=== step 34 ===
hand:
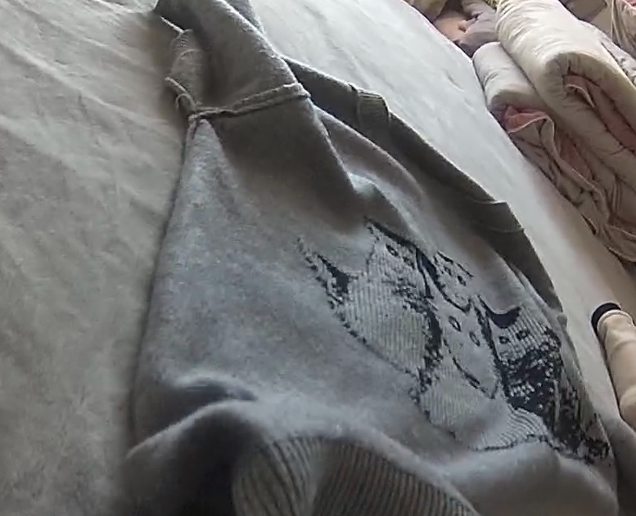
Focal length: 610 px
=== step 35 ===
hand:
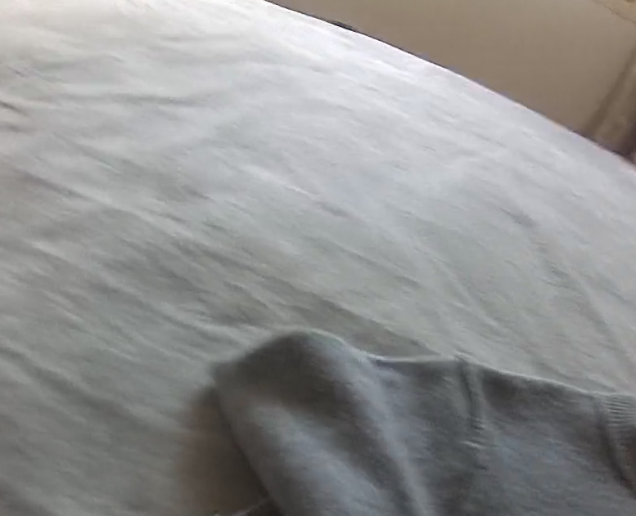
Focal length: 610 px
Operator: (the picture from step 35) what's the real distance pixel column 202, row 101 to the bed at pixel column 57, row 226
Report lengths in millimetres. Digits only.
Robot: 270
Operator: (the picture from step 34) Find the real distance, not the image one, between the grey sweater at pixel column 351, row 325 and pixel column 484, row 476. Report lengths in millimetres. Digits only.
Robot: 93
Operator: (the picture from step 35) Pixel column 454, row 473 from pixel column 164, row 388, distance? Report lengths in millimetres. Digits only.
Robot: 117
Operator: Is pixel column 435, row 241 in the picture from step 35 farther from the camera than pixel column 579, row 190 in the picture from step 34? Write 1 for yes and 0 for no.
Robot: 0
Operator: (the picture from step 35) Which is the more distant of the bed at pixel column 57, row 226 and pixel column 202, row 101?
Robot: pixel column 202, row 101
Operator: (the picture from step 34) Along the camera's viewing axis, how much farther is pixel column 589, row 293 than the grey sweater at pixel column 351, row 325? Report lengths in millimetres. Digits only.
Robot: 488
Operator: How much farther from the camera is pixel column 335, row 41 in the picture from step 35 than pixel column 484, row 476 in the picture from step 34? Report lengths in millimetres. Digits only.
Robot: 827
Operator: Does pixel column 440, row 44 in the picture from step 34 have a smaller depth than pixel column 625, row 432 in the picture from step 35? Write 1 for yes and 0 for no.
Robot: 0
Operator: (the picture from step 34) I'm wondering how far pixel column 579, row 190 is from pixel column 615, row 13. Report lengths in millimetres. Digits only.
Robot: 616
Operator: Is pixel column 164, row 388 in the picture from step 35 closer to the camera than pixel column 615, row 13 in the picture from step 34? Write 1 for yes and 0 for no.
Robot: 1
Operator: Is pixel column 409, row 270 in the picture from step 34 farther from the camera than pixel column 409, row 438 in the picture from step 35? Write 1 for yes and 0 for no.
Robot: 1
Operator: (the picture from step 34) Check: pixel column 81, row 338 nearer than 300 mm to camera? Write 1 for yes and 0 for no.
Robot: 1
